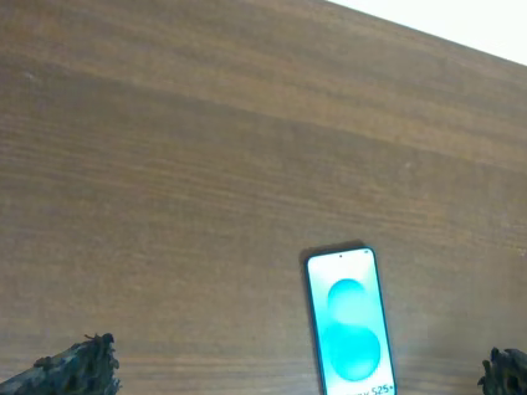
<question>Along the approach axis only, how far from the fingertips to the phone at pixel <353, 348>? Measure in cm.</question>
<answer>23.7 cm</answer>
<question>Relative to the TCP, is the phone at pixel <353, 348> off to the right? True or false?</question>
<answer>True</answer>
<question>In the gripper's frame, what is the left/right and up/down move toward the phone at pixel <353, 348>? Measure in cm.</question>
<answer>4.4 cm to the right and 21.6 cm down</answer>
